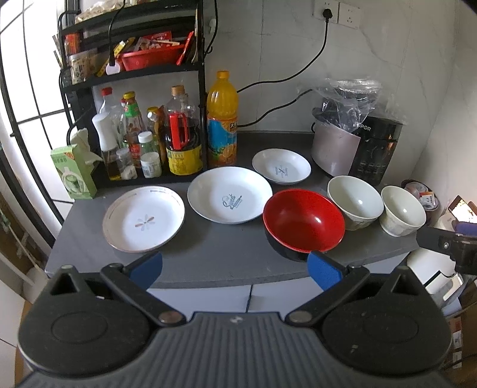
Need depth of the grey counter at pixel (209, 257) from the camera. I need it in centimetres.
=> 44.9 centimetres
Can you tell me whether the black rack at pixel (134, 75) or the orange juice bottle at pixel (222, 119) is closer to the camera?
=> the black rack
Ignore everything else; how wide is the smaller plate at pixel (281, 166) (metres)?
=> 0.174 metres
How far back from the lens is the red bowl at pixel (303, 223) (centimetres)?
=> 49.2 centimetres
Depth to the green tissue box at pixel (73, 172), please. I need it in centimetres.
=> 49.3 centimetres
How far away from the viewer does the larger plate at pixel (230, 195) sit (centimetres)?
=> 58.2 centimetres
